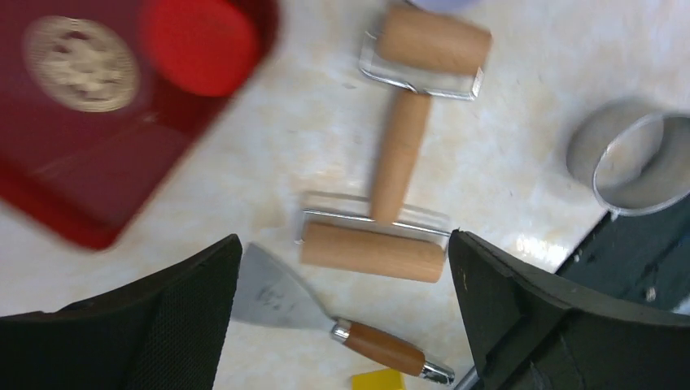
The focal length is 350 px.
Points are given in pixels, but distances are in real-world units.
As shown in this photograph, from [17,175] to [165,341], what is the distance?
0.267m

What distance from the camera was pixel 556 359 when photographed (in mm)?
75

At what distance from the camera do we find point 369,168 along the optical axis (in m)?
0.254

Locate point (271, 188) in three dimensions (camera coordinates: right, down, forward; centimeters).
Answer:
(-5.9, -0.5, 26.1)

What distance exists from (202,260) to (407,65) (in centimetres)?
15.3

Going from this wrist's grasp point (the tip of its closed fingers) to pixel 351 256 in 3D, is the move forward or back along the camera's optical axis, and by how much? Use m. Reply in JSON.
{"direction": "forward", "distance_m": 0.106}

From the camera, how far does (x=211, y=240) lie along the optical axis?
0.925ft

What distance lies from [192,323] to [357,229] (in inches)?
6.92

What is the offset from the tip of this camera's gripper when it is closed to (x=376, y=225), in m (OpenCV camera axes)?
(0.020, 0.004, 0.120)

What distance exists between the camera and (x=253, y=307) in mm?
312

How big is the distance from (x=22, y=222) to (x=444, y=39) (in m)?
0.338

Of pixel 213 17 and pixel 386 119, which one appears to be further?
pixel 386 119

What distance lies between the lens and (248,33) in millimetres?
204

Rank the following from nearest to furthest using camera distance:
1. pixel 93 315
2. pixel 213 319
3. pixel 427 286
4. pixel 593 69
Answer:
pixel 93 315
pixel 213 319
pixel 593 69
pixel 427 286

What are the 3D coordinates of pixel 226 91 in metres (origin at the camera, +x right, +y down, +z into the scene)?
(-0.077, -0.064, 0.216)

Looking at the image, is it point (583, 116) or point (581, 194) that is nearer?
point (583, 116)

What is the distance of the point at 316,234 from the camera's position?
25.5 cm

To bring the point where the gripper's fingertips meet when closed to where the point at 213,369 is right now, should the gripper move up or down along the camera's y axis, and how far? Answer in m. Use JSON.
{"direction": "down", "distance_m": 0.039}

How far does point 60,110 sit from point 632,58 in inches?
14.74

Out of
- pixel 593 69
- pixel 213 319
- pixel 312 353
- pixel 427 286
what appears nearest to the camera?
pixel 213 319

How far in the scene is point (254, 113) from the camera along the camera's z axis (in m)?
0.235

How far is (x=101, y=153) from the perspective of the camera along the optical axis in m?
0.247

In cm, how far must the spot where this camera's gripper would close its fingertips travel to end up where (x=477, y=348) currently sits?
6.2

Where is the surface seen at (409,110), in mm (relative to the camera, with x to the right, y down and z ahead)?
(36, -51, 213)

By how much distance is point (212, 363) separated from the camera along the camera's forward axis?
0.115 meters

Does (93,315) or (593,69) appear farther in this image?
(593,69)

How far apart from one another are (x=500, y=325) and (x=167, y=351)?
0.090 meters
